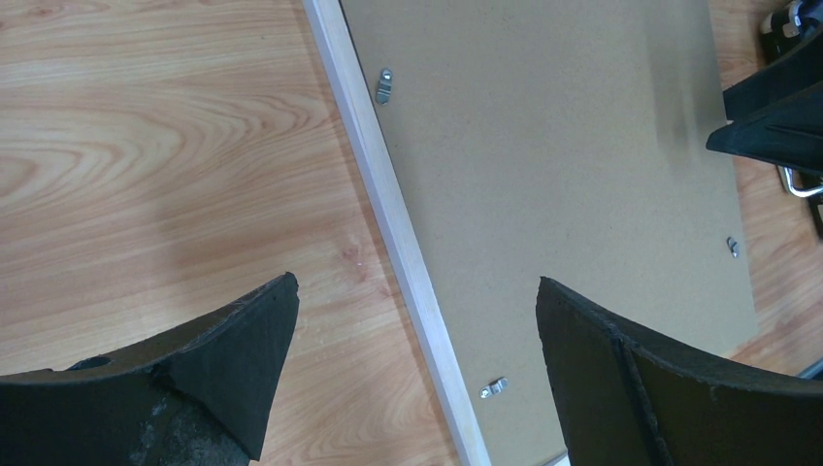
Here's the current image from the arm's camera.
> If the hand keeps moving straight where it points, how far until the fingertips are level with the small metal clip at (384,86) (m)? A rough figure will do. Return JSON.
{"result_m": 0.16}
> L/R offset to the small metal clip at (384,86) from the tips (m)? A rough figure will do. Return JSON. Use signs: + is right.
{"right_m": -0.02}
